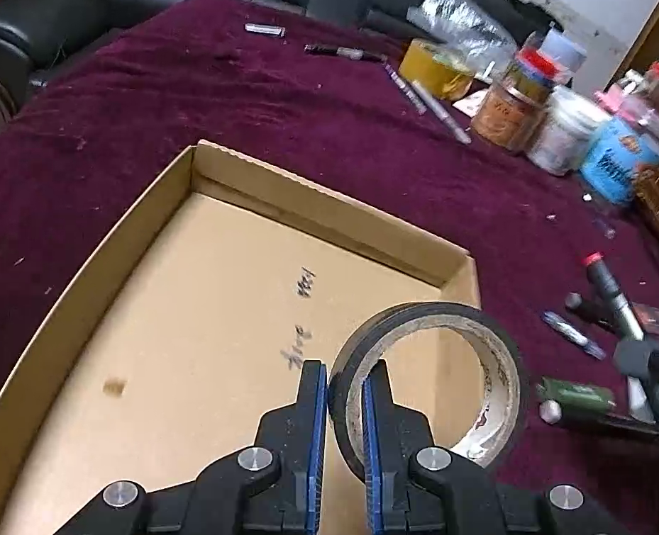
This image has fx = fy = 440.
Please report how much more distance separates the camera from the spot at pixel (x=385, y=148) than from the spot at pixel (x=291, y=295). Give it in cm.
~16.0 centimetres.
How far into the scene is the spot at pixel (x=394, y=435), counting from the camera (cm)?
~8.6 centimetres.
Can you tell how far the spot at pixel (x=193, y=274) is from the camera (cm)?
~23.9 centimetres.
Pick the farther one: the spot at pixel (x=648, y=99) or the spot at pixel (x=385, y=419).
The spot at pixel (x=648, y=99).
